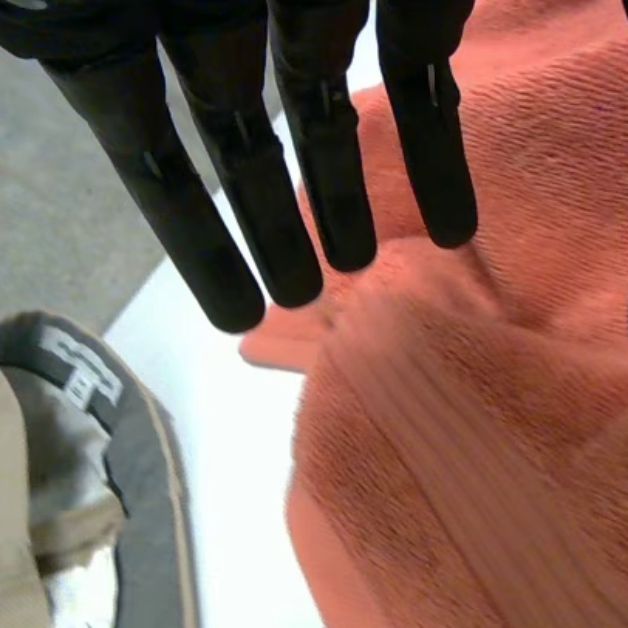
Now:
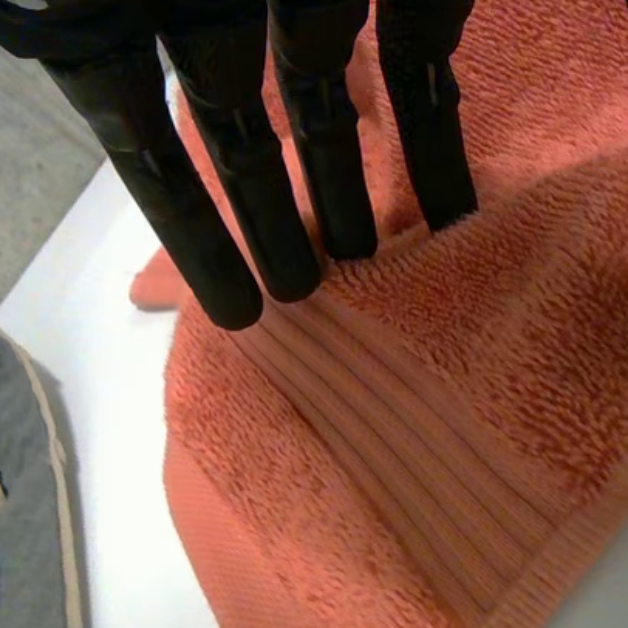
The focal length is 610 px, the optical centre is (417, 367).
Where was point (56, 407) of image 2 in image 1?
[171, 441]
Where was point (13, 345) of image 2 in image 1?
[137, 382]
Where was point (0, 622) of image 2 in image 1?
[126, 627]
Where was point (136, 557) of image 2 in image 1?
[241, 589]
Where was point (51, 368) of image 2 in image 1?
[165, 404]
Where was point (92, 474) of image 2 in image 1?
[202, 508]
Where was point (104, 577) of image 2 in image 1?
[213, 602]
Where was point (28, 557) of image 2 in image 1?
[150, 575]
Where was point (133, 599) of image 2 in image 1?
[238, 625]
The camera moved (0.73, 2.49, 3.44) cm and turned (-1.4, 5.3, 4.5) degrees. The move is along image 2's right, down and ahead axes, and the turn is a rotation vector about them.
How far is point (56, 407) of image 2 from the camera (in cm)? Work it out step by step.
In image 1: (171, 441)
Lens distortion: small
Corrected for the turn = (171, 441) rotated by (1.4, -5.3, -4.5) degrees = (110, 451)
Parallax in x = 110 - 56 = 54 px
Pixels from centre = 110 - 417 = -307 px
Depth = (focal length * move right - pixels from centre * move ahead) / parallax = (610 * 0.73 - (-307) * 3.44) / 54 = (445.3 - (-1056.08)) / 54 = 1501.38 / 54 = 27.8 cm
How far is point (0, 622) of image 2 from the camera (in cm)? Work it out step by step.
In image 1: (126, 627)
Lens distortion: small
Corrected for the turn = (126, 627) rotated by (1.4, -5.3, -4.5) degrees = (79, 647)
Parallax in x = 79 - 0 = 79 px
Pixels from centre = 79 - 417 = -338 px
Depth = (focal length * move right - pixels from centre * move ahead) / parallax = (610 * 0.73 - (-338) * 3.44) / 79 = (445.3 - (-1162.72)) / 79 = 1608.02 / 79 = 20.4 cm
